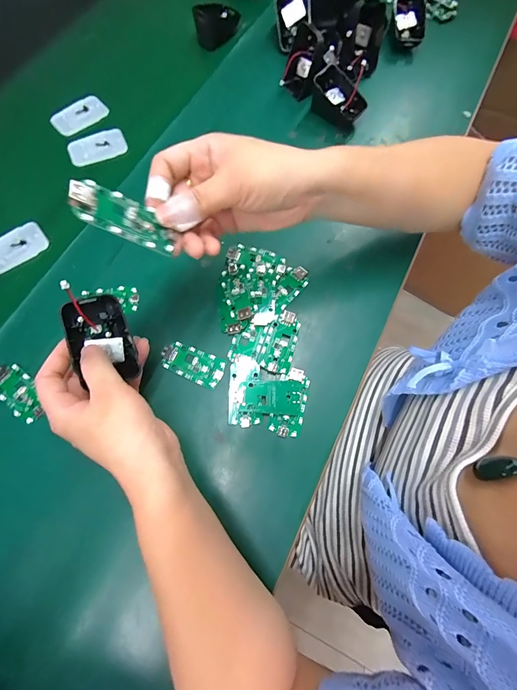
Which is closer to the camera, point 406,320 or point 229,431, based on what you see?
point 229,431

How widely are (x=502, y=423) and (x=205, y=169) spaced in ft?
0.84

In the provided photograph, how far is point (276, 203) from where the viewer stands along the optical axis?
8.73 inches

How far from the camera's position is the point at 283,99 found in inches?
17.07

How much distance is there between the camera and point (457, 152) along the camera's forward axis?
282 mm

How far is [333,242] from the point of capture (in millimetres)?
366

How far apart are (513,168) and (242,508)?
1.154 feet

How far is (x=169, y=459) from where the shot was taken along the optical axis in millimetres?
212

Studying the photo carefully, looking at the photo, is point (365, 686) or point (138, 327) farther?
point (138, 327)

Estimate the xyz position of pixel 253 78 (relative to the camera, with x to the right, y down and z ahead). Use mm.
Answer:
(-7, -362, 433)

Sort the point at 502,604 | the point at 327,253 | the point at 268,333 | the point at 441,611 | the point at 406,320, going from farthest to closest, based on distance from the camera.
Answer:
the point at 406,320 → the point at 327,253 → the point at 268,333 → the point at 441,611 → the point at 502,604

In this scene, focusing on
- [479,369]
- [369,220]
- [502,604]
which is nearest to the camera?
[502,604]

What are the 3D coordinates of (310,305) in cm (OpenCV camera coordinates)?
(5.6, -4.2, 34.4)

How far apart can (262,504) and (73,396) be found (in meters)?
0.18

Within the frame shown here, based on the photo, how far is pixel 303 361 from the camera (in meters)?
0.32

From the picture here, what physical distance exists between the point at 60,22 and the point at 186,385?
85.08 inches

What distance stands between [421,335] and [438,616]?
1128mm

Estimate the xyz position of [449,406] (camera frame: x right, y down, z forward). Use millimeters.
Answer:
(141, 45, 236)

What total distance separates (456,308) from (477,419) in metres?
1.09

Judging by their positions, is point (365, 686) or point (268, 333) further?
point (268, 333)

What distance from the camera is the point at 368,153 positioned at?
24.5cm

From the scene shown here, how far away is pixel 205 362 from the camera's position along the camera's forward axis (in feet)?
1.04

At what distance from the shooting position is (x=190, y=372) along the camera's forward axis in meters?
0.31
